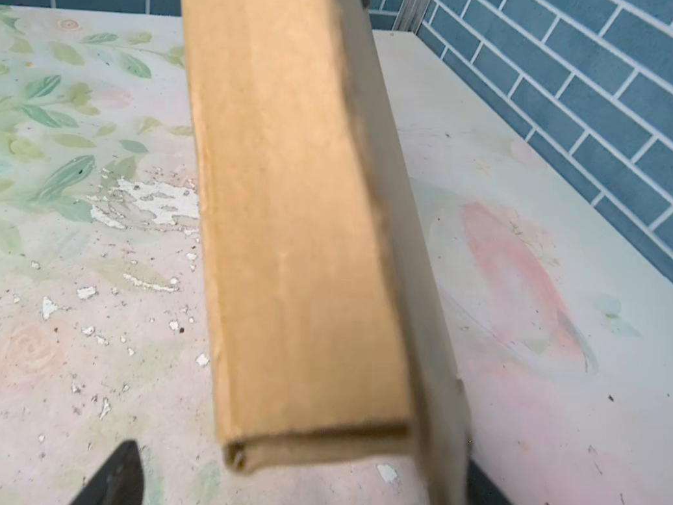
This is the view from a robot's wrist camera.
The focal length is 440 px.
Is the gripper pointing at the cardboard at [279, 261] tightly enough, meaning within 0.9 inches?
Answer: No.
